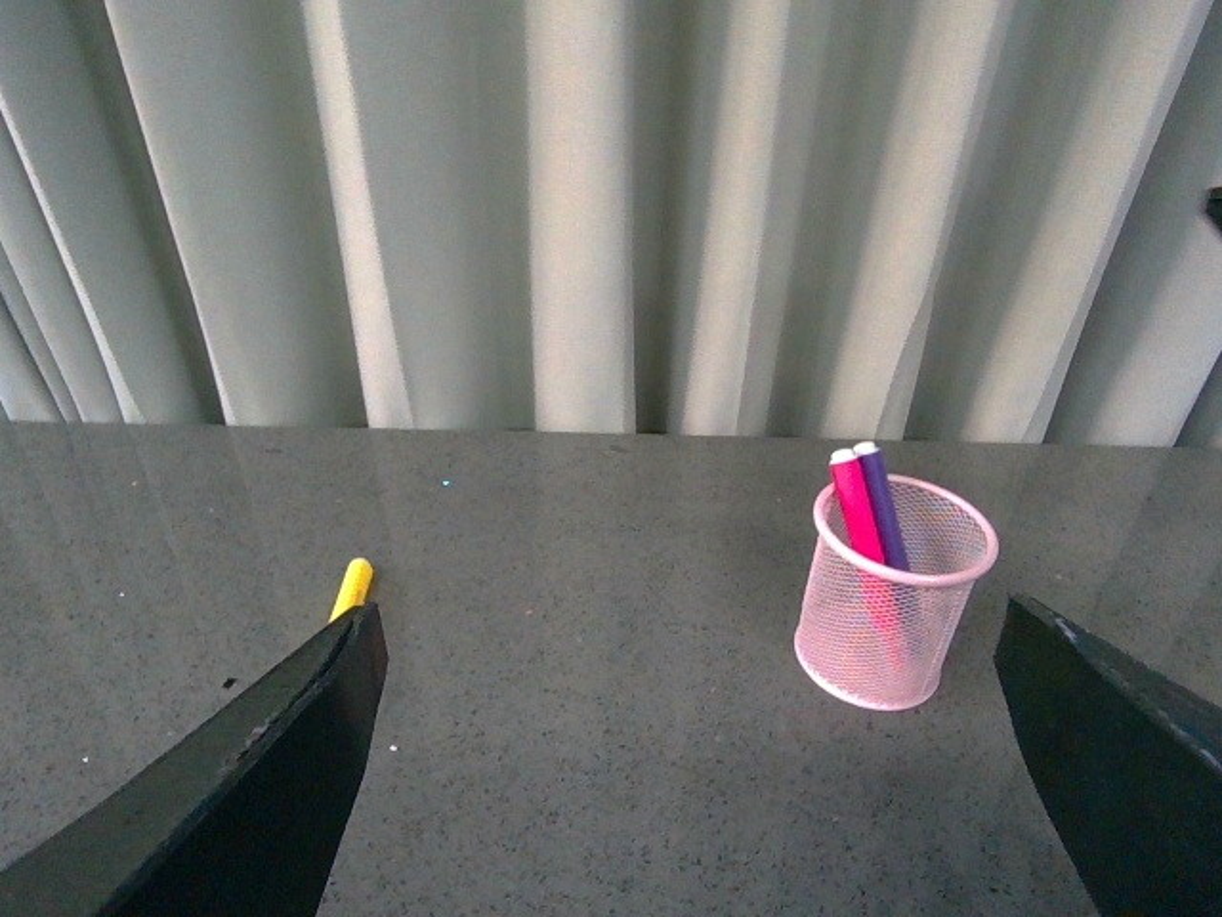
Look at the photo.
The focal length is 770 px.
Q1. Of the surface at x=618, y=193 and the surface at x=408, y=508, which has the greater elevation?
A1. The surface at x=618, y=193.

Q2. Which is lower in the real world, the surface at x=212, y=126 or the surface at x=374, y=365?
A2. The surface at x=374, y=365.

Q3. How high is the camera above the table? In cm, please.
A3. 31.4 centimetres.

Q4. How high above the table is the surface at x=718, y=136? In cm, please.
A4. 24.6 centimetres.

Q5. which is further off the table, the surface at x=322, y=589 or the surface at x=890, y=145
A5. The surface at x=890, y=145.

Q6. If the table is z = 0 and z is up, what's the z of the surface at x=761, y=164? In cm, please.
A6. 22.9 centimetres.

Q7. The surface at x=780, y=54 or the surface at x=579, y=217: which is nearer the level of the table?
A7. The surface at x=579, y=217.

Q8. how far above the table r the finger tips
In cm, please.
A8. 24.4 centimetres.

